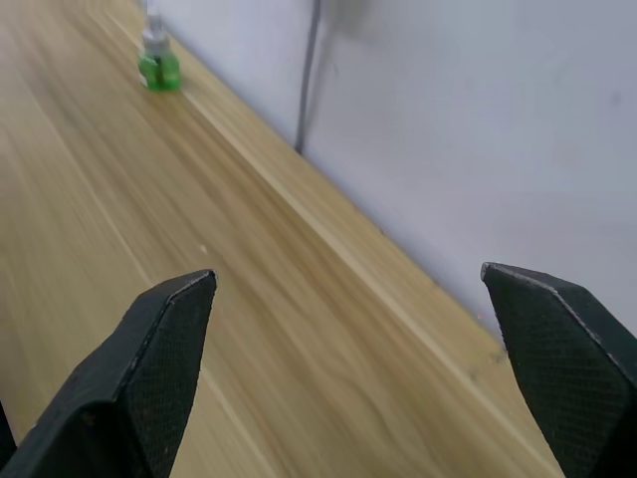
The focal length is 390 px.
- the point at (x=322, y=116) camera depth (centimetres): 41
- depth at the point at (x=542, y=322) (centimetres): 8
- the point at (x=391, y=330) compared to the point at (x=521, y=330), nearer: point at (x=521, y=330)
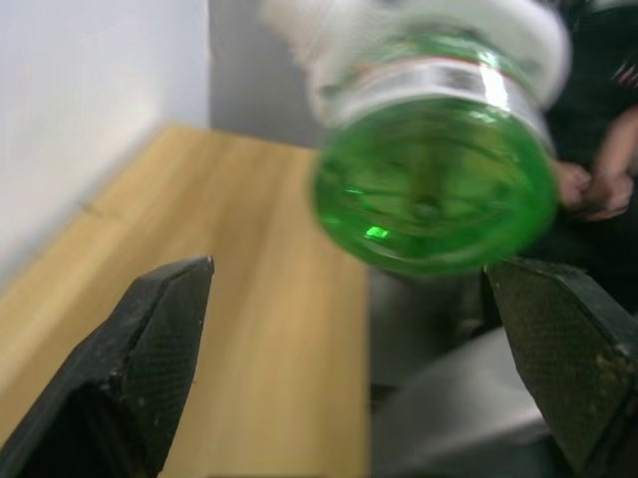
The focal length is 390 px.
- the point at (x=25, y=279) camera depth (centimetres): 31
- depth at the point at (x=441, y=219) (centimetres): 9
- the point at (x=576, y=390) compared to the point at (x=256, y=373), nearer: point at (x=576, y=390)
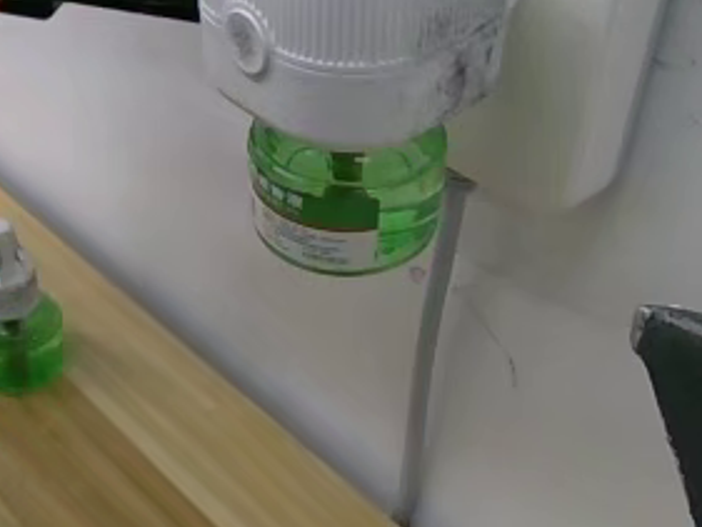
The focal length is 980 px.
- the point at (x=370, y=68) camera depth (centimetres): 18
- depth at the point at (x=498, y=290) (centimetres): 33
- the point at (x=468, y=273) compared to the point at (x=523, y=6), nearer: point at (x=523, y=6)
